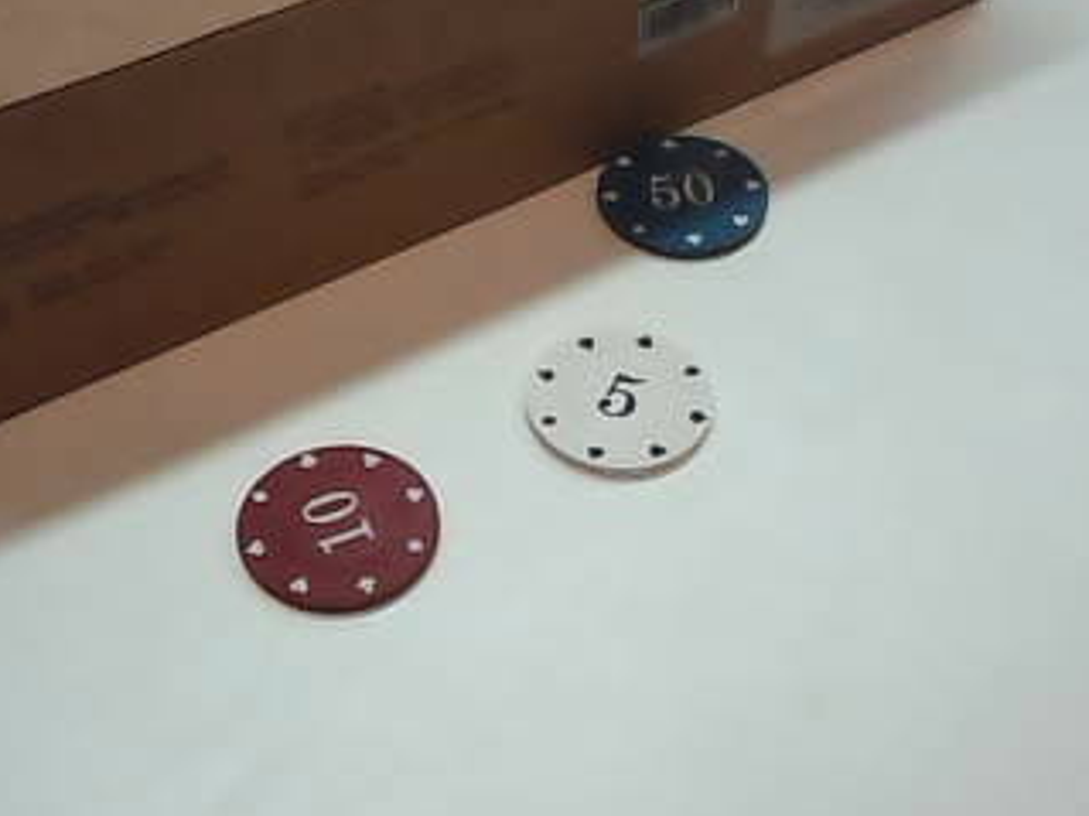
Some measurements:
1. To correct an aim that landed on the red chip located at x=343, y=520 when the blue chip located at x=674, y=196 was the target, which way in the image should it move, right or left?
right
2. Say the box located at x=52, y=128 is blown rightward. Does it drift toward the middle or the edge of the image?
the middle
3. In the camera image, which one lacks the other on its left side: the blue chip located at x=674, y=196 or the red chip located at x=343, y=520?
the red chip
